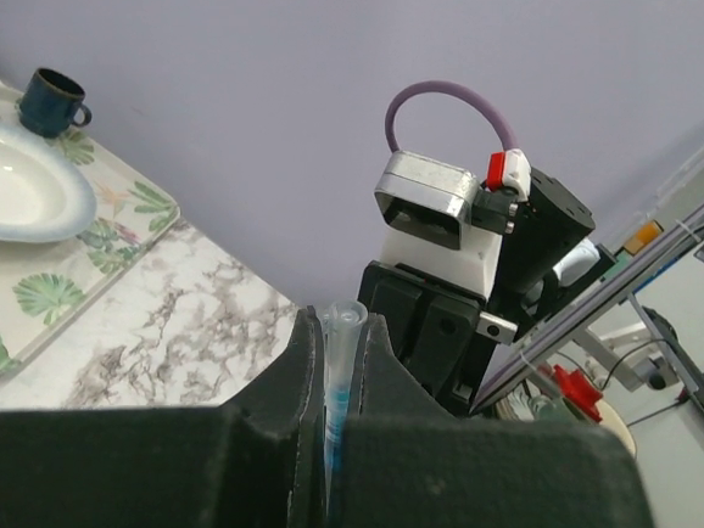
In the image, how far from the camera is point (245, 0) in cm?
70.4

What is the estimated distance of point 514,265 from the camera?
281 mm

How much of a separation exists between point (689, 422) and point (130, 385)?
9.032ft

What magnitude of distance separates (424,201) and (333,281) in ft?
2.194

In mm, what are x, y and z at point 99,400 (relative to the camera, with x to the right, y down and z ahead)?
(-248, 134, 473)

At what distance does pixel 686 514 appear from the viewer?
2131 millimetres

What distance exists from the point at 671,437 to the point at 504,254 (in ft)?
8.984

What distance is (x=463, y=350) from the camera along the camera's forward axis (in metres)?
0.215

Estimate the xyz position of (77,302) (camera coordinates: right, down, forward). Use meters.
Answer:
(-0.302, 0.042, 0.532)

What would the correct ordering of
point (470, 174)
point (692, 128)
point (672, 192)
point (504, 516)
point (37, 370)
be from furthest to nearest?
1. point (672, 192)
2. point (692, 128)
3. point (37, 370)
4. point (470, 174)
5. point (504, 516)

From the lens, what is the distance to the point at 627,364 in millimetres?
829

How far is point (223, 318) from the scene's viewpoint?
2.239 feet

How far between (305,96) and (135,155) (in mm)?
309

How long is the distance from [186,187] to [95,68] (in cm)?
22.9

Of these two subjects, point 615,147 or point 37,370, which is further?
point 615,147

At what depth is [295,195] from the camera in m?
0.810

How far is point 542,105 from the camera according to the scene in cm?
72.6

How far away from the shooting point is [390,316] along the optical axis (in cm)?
22.4

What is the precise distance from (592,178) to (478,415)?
1.629 ft

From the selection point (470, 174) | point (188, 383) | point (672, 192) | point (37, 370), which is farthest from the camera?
point (672, 192)

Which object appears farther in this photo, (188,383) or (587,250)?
(188,383)

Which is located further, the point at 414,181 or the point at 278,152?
the point at 278,152

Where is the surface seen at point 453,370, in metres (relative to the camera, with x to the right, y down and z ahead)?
(0.048, 0.050, 0.221)
